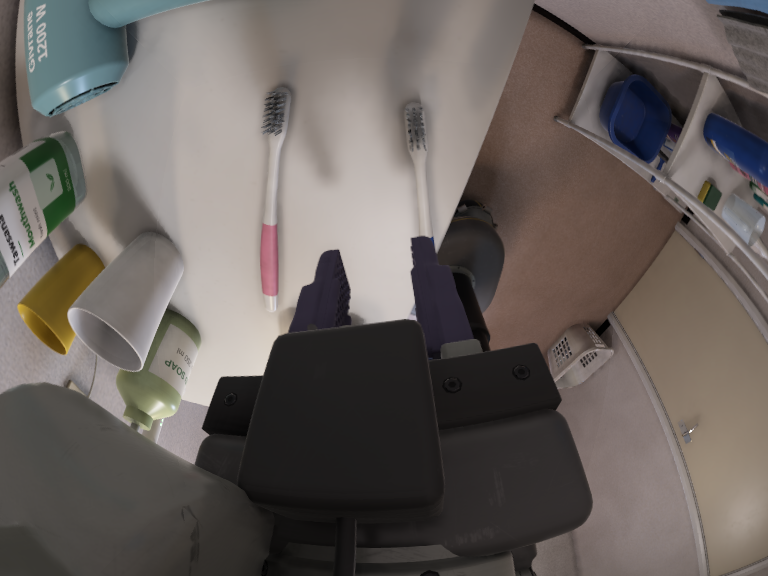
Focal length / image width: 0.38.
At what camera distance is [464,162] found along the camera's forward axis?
0.18 meters

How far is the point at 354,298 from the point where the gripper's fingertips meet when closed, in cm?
10.5

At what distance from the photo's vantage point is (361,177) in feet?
0.60

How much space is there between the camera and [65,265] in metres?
0.16

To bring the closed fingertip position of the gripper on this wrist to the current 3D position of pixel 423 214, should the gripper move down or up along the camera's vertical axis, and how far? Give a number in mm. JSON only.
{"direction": "up", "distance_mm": 38}

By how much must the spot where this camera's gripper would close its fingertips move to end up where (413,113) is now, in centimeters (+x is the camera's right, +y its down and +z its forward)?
(2.0, -8.7, -1.2)

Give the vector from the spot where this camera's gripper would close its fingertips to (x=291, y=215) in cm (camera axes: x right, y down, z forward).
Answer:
(-6.4, -3.9, 4.1)

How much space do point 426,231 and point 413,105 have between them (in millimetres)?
88

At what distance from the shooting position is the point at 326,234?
212 mm

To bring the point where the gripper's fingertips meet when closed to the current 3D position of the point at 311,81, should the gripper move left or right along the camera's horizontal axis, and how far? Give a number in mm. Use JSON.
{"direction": "left", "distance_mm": 39}

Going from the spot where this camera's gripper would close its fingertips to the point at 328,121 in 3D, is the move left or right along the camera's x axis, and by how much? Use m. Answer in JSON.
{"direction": "left", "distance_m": 0.031}

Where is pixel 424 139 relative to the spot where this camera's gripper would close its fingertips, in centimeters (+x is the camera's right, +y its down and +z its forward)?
(2.7, -7.6, 0.1)

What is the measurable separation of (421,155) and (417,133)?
0.066 feet

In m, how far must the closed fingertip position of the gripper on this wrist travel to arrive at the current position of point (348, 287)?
0.02

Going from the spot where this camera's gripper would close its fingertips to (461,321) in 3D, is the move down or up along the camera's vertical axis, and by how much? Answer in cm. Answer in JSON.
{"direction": "down", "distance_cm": 2.4}

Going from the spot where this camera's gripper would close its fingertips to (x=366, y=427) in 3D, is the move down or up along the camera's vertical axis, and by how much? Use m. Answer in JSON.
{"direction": "down", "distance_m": 0.033}

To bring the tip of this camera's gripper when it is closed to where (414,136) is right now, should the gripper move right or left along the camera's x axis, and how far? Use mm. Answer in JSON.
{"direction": "right", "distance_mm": 21}

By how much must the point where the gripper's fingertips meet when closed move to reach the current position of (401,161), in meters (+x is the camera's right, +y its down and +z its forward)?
(0.014, -0.068, 0.018)

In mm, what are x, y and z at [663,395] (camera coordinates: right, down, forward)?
(1663, 640, 1091)
